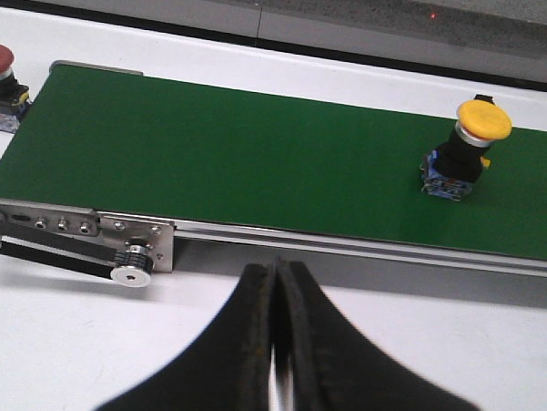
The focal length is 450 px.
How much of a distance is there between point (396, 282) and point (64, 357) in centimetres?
26.4

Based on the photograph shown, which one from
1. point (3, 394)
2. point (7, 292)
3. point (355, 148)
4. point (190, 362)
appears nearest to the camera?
point (190, 362)

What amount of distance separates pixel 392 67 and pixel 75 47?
39.6cm

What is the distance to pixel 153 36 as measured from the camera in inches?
21.60

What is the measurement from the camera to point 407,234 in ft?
1.089

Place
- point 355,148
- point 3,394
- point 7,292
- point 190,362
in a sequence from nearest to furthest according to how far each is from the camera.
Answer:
point 190,362 < point 3,394 < point 7,292 < point 355,148

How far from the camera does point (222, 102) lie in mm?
391

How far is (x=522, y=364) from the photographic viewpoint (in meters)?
0.361

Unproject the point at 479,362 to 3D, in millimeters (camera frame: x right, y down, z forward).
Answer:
(161, 122, 357)

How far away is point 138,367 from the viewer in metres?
0.313

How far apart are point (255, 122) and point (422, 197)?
15.1 cm

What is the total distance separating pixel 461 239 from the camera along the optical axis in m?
0.337

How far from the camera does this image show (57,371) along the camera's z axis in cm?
30.3

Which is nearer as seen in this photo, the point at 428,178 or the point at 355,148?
the point at 428,178

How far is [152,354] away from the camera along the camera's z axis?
12.58 inches

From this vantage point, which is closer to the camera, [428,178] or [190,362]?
[190,362]

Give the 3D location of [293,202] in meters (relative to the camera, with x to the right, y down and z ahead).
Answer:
(0.015, -0.002, 0.334)

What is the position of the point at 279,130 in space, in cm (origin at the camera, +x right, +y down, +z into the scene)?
(0.5, -6.4, 38.0)

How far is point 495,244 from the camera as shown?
0.338 m

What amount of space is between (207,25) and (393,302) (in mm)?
402

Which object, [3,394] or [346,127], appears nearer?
[3,394]

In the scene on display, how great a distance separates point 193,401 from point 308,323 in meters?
0.031

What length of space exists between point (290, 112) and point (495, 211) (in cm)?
18.8
